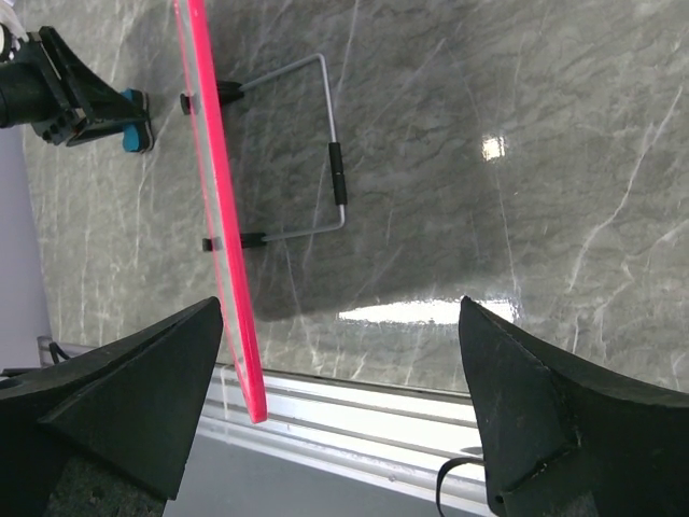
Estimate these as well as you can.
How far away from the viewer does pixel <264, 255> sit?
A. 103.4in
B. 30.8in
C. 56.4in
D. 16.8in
D.
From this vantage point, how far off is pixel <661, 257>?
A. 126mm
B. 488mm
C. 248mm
C.
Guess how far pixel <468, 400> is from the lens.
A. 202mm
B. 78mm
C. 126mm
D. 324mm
D.
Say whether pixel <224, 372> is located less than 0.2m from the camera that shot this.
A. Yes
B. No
B.
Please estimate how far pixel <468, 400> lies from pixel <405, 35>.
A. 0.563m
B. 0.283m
B.
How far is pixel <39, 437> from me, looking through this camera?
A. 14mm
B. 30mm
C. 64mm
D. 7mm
C.
